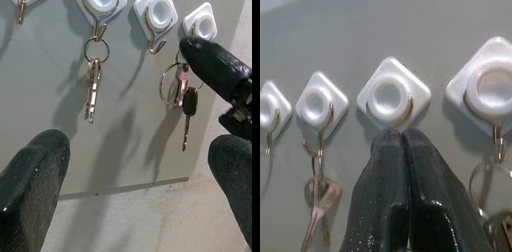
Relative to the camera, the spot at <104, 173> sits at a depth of 26.3 cm.
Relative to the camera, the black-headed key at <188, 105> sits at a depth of 26.1 cm.
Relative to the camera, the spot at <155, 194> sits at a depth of 32.3 cm.
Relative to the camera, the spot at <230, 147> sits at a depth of 8.9 cm.
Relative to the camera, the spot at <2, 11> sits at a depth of 16.4 cm.
